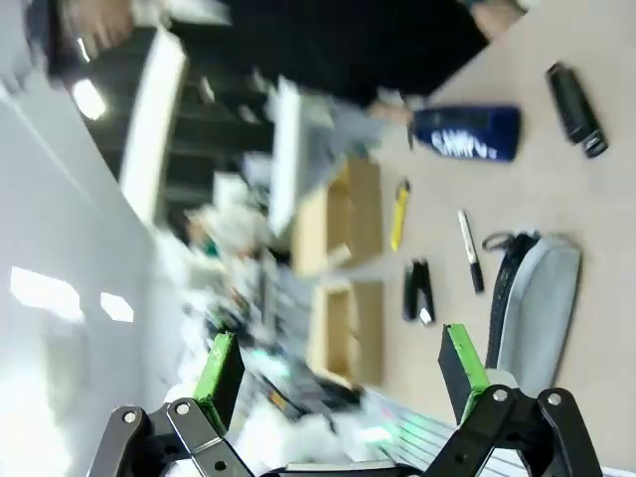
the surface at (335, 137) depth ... 10 feet
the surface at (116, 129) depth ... 15 feet
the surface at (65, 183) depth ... 8 feet
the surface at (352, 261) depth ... 3 feet
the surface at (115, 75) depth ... 14 feet
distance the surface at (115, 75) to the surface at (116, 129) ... 3 feet
